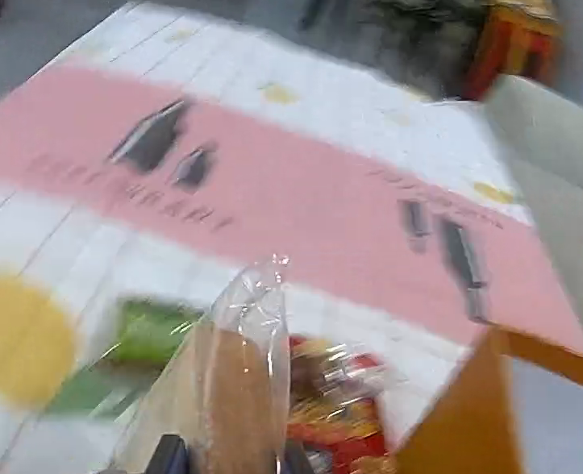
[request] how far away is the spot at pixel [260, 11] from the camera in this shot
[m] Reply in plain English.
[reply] 3.194 m or so.
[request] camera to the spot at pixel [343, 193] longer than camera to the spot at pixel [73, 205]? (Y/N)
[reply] Y.
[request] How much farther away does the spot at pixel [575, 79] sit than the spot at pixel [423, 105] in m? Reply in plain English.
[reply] 1.490 m, approximately.
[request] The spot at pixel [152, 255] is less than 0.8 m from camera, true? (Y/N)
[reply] Y.
